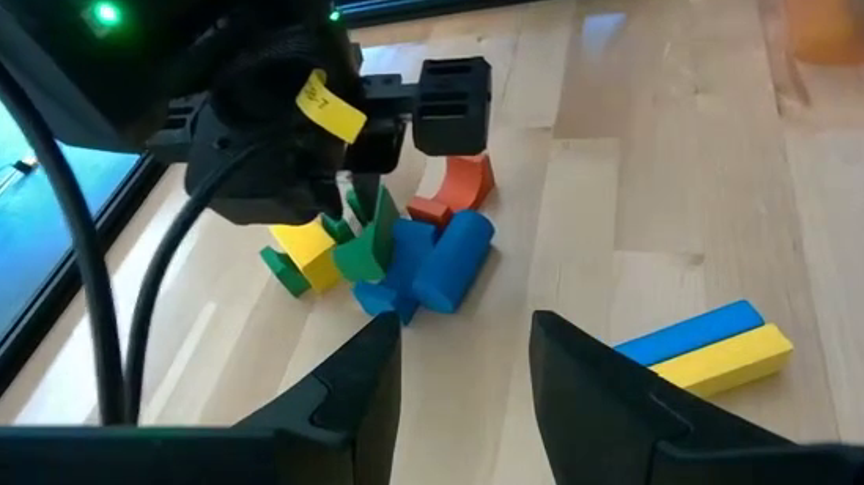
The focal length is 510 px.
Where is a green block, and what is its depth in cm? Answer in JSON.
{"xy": [279, 262], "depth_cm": 34.0}
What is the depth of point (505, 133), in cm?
39.6
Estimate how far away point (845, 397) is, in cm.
22.1
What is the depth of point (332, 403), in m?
0.066
